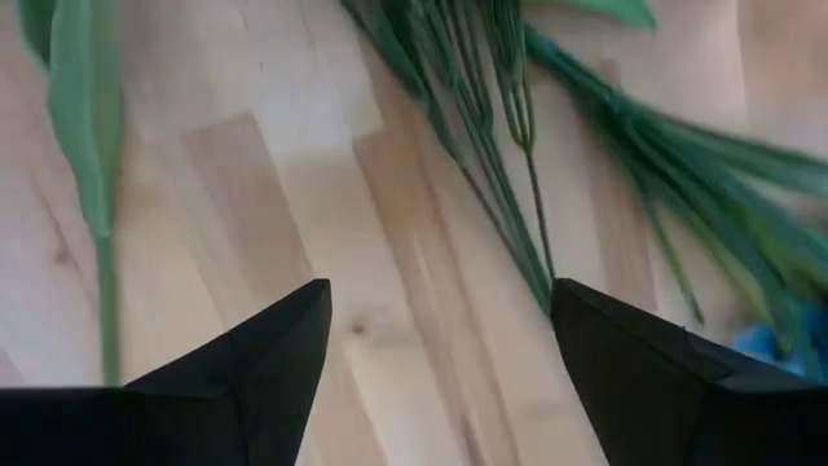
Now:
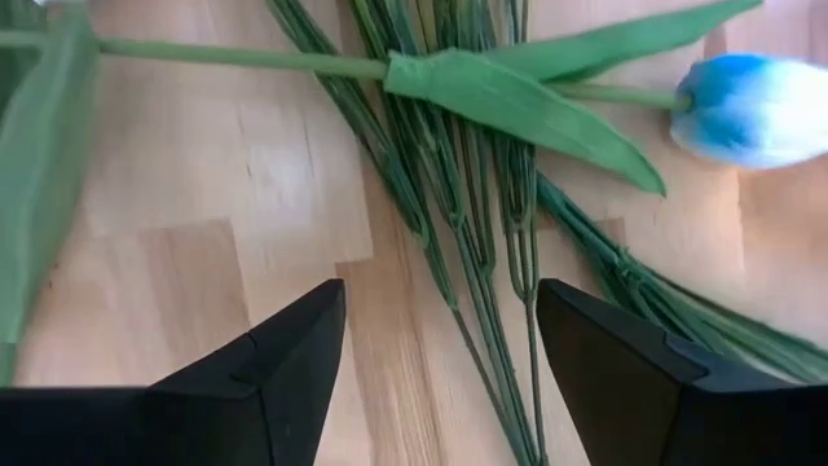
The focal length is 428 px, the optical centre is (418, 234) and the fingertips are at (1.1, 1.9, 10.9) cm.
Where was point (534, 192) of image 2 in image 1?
[523, 42]
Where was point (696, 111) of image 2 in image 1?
out of view
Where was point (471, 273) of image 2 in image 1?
[471, 127]
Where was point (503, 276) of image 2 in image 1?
[502, 125]
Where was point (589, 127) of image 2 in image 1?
out of view
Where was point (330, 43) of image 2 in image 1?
out of view
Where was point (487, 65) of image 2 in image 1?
out of view
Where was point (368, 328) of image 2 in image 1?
[389, 194]
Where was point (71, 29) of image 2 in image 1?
out of view
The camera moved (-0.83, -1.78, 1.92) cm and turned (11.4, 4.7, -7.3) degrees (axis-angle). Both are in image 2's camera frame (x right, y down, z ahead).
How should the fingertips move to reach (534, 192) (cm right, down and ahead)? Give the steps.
Match in image 1: (523, 42)
Lens distortion: small
Corrected for the turn = (523, 42) rotated by (-11.4, -4.7, 7.3) degrees = (498, 151)
Disparity in y = 151 − 192 = -41 px
Pixels from centre = 151 − 234 = -83 px
Depth = (focal length × move down − pixels from centre × move ahead) ÷ disparity = (428 × (-1.78) − (-83) × 1.92) ÷ (-41) = (-761.84 − (-159.36)) ÷ (-41) = -602.48 ÷ (-41) = 14.7 cm
Right of the camera = (x − centre x) × depth ÷ focal length = (534 − 418) × 14.7 ÷ 428 = 4.0 cm
Down from the camera = (y − centre y) × depth ÷ focal length = (192 − 234) × 14.7 ÷ 428 = -1.4 cm
From the fingertips = (right, down, depth) − fingertips = (4.0, -1.4, 14.7) − (1.1, 1.9, 10.9) = (2.9, -3.3, 3.8) cm
Between the fingers? no
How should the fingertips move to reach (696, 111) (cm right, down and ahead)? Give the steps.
Match in image 1: out of view, so can't triangulate
Estimated depth ≈ 12.9 cm
Right of the camera = (x − centre x) × depth ÷ focal length = (696 − 418) × 12.9 ÷ 428 = 8.4 cm
Down from the camera = (y − centre y) × depth ÷ focal length = (111 − 234) × 12.9 ÷ 428 = -3.7 cm
From the fingertips = (right, down, depth) − fingertips = (8.4, -3.7, 12.9) − (1.1, 1.9, 10.9) = (7.3, -5.6, 2.0) cm
Between the fingers? no
